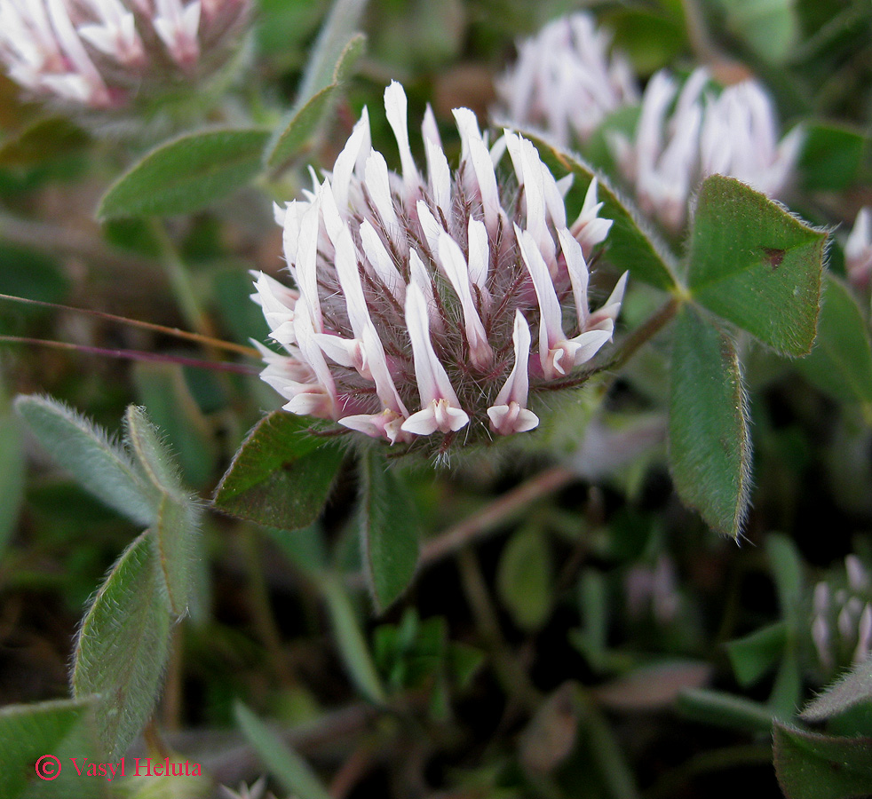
<question>What's the end-to-end length of the green leaflet seen at (708, 423), in centimeters?</question>
<answer>It measures roughly 1.4 cm.</answer>
<question>Quick one: is the pink and white flower head seen at (433, 288) under 4.7 cm wide?</question>
<answer>Yes</answer>
<question>Measure the width of the green leaflet seen at (708, 423) from the image. Give it in centimeters.</question>
<answer>0.5 cm or so.</answer>
